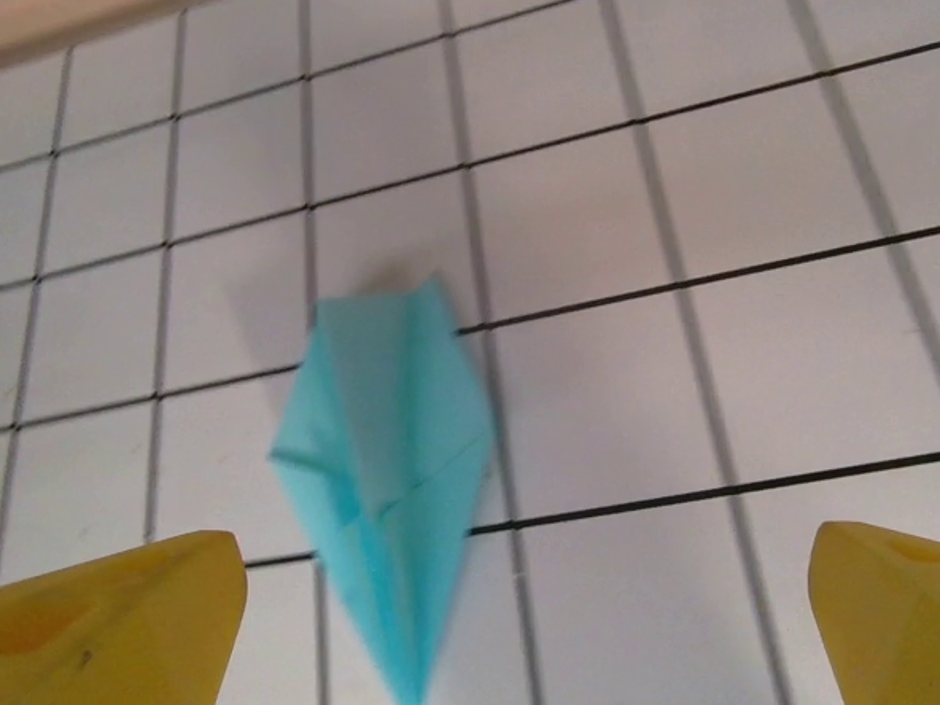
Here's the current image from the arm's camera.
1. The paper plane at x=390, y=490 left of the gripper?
yes
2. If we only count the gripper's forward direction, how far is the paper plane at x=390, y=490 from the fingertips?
about 15.9 cm
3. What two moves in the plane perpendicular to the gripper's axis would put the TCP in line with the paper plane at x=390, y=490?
5.7 cm to the left and 12.4 cm down
